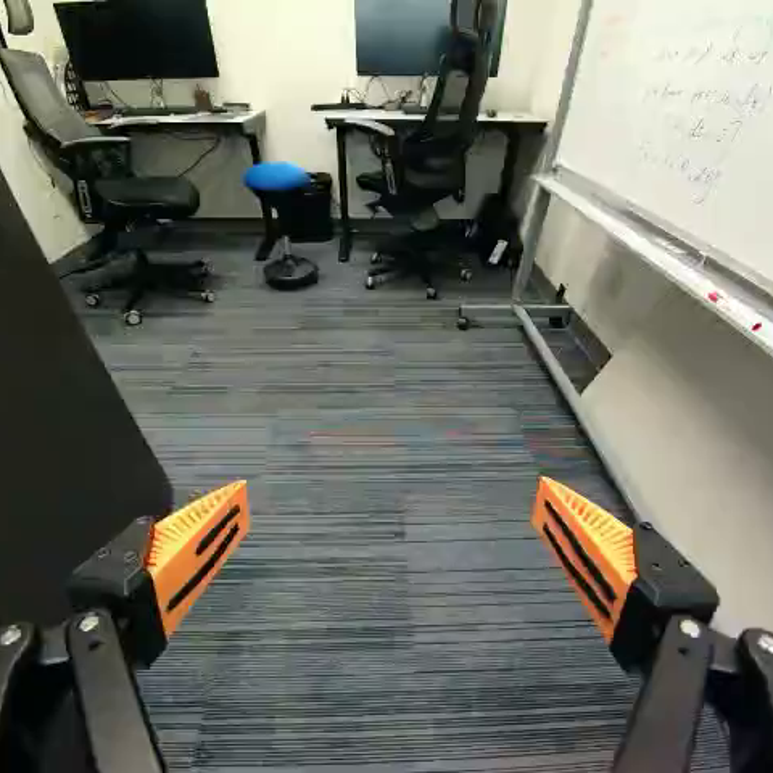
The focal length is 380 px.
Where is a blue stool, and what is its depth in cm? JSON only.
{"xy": [281, 184], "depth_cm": 183.4}
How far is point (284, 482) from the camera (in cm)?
121.0
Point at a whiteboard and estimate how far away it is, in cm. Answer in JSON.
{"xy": [728, 116], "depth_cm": 73.7}
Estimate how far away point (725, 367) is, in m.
0.91
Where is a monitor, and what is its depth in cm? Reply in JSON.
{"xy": [116, 39], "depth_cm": 201.8}
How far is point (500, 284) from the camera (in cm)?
229.8
